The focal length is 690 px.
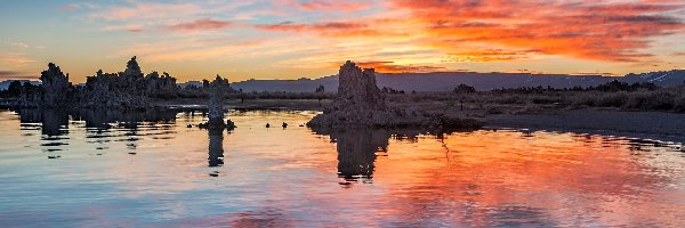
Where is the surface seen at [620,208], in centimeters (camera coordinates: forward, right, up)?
(1866, 749, -254)

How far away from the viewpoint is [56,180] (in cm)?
2445

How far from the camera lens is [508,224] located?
16375 mm

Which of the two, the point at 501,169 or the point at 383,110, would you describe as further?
the point at 383,110

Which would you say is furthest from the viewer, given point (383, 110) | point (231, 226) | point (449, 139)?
point (383, 110)

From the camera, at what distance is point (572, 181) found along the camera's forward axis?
24188 millimetres

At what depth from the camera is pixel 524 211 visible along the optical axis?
18109mm

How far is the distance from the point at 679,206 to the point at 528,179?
20.5 ft

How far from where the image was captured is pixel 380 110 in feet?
181

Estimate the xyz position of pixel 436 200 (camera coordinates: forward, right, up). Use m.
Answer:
(19.91, 2.71, -2.48)

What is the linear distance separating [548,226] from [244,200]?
855 cm

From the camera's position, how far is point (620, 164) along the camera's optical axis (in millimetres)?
29484

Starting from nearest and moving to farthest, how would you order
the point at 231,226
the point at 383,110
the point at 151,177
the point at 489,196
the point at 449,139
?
1. the point at 231,226
2. the point at 489,196
3. the point at 151,177
4. the point at 449,139
5. the point at 383,110

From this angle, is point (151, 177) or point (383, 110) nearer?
point (151, 177)

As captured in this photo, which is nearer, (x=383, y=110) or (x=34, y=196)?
(x=34, y=196)

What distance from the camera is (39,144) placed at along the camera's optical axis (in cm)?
4141

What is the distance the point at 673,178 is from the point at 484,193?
8.42m

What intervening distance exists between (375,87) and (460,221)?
126 ft

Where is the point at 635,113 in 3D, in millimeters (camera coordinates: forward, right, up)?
(66625, 28177, 55)

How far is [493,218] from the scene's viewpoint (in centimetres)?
1712

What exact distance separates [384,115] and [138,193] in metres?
34.7

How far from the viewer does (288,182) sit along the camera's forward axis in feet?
78.0

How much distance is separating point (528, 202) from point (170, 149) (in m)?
22.7
